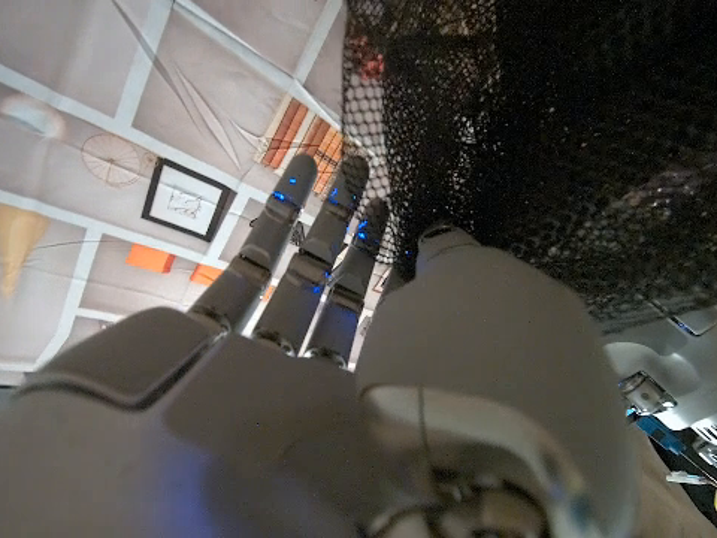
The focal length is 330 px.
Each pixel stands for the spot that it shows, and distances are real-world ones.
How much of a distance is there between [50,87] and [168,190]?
0.509ft

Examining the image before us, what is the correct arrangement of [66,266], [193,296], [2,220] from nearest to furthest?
[2,220], [66,266], [193,296]

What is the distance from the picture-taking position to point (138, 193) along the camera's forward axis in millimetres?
453

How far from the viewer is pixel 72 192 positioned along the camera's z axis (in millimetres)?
419

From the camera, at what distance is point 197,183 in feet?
1.577

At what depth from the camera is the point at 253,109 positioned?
1.508ft

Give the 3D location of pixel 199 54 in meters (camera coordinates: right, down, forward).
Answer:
(-0.194, -0.240, 0.400)

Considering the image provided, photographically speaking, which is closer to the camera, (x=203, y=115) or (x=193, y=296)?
(x=203, y=115)

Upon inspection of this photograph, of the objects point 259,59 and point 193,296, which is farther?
point 193,296

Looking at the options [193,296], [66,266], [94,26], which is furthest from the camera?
[193,296]

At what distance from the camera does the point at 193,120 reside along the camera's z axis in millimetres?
435

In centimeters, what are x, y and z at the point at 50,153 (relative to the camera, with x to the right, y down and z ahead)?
(-37.9, -13.1, 38.7)

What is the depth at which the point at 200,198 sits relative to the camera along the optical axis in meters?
0.493

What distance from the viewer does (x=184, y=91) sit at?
41.3cm

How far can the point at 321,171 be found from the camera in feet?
1.831

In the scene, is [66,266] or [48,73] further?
[66,266]

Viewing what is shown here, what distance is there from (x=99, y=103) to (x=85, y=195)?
11.6 centimetres

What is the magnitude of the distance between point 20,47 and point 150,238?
23.8cm

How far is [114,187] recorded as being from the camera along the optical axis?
0.438m

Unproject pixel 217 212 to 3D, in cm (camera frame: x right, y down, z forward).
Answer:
(-22.6, -8.2, 51.7)

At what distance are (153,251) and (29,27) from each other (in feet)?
0.897

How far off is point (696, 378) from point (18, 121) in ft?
2.163

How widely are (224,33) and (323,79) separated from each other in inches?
5.41
